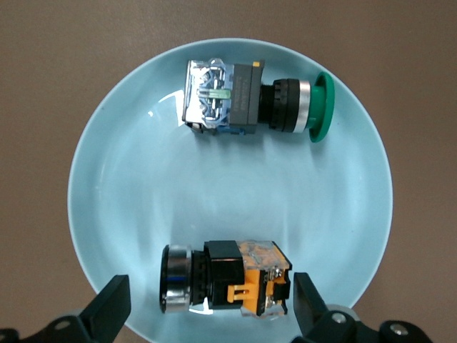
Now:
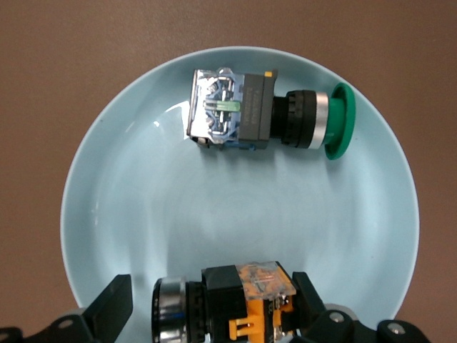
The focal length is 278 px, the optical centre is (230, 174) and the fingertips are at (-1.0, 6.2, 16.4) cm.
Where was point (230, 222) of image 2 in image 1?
[223, 201]
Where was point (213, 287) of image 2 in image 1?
[215, 256]
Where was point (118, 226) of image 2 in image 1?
[121, 205]
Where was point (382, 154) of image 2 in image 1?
[360, 137]
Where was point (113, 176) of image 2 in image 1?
[115, 160]
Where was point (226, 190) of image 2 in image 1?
[219, 172]
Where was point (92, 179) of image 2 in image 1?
[95, 163]
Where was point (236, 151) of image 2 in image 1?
[228, 136]
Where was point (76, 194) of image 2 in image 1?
[82, 177]
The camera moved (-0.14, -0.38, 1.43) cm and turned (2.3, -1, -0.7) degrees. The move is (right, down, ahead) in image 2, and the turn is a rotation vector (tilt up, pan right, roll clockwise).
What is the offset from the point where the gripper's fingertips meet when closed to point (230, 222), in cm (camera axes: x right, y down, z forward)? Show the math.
In image 1: (223, 201)
Lens distortion: small
With the camera's turn undone = (223, 201) rotated by (-2.3, 1, 0.7) degrees = (227, 212)
Shift in y = 212 - 222 = -10 px
Pixels from centre = 212 - 174 = 38 px
Depth = (focal length * move down - pixels from centre * move ahead) / shift = (278 * (-0.38) - 38 * 1.43) / (-10) = (-105.64 - 54.34) / (-10) = -159.98 / (-10) = 16.0 cm
Right of the camera = (x - centre x) * depth / focal length = (230 - 230) * 16.0 / 278 = 0.0 cm
Down from the camera = (y - centre y) * depth / focal length = (222 - 174) * 16.0 / 278 = 2.8 cm
Offset = (right, down, depth) - fingertips = (0.0, 2.8, 16.0) - (-1.0, 6.2, 16.4) = (1.0, -3.4, -0.4) cm
Is that point where the fingertips would close? no
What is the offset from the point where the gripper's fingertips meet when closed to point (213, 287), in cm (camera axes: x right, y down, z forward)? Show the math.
In image 1: (215, 256)
Lens distortion: small
With the camera's turn undone = (215, 256) rotated by (-2.3, 1, 0.7) degrees = (219, 268)
Shift in y = 268 - 287 = -19 px
Pixels from centre = 268 - 174 = 94 px
Depth = (focal length * move down - pixels from centre * move ahead) / shift = (278 * (-0.38) - 94 * 1.43) / (-19) = (-105.64 - 134.42) / (-19) = -240.06 / (-19) = 12.6 cm
Right of the camera = (x - centre x) * depth / focal length = (213 - 230) * 12.6 / 278 = -0.8 cm
Down from the camera = (y - centre y) * depth / focal length = (287 - 174) * 12.6 / 278 = 5.1 cm
Offset = (right, down, depth) - fingertips = (-0.8, 5.1, 12.6) - (-1.0, 6.2, 16.4) = (0.2, -1.1, -3.8) cm
Is that point where the fingertips would close? maybe
